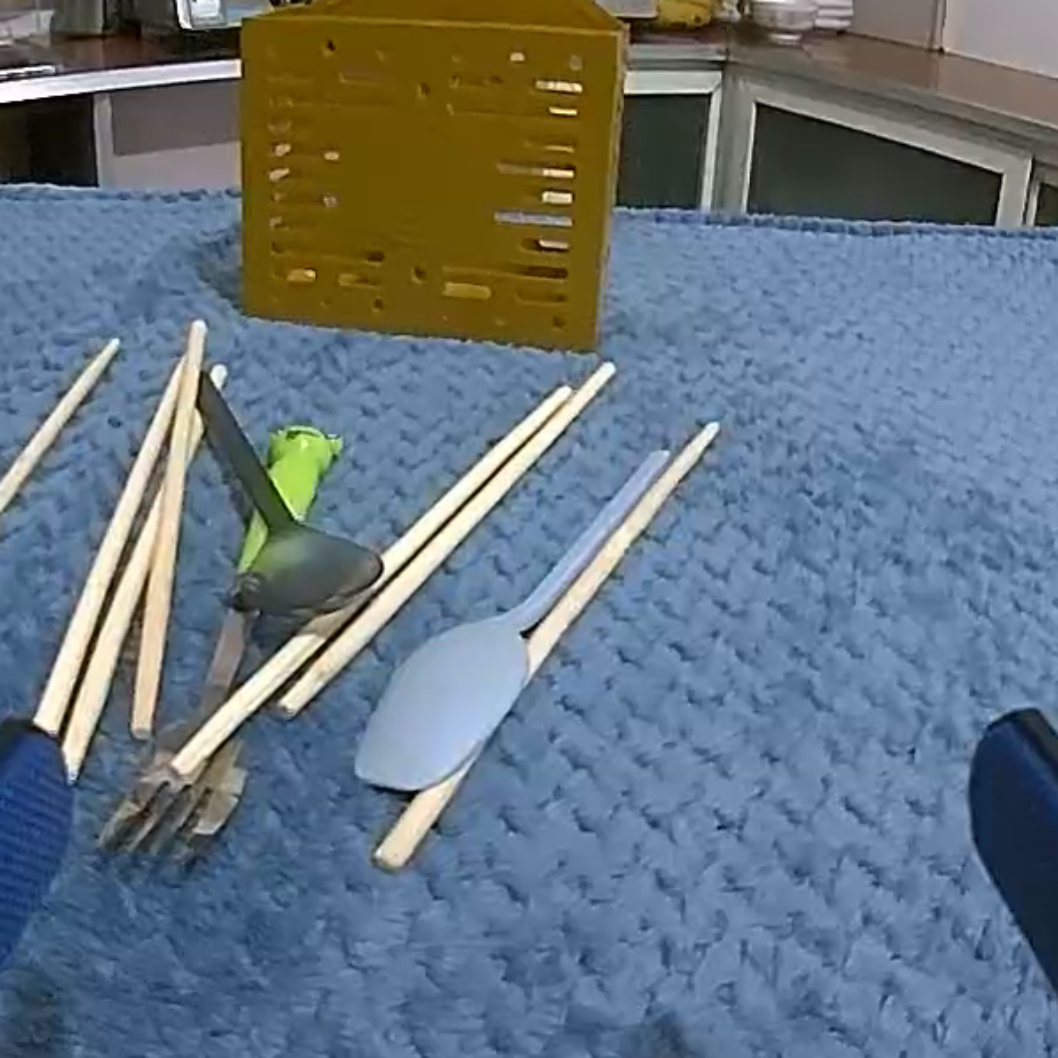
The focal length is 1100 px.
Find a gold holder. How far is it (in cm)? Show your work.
Pixel: (433, 186)
Opposite edges: (240, 126), (619, 146)
Size in the image = √((619 - 240)² + (146 - 126)²) = 380 px
Real size ≈ 15.3 cm
Depth = focal length · real size / size in the image = 1100 · 15.3 / 380 = 44.3 cm
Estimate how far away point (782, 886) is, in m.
0.198
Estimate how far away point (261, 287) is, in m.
0.454
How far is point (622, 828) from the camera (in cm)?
21.3
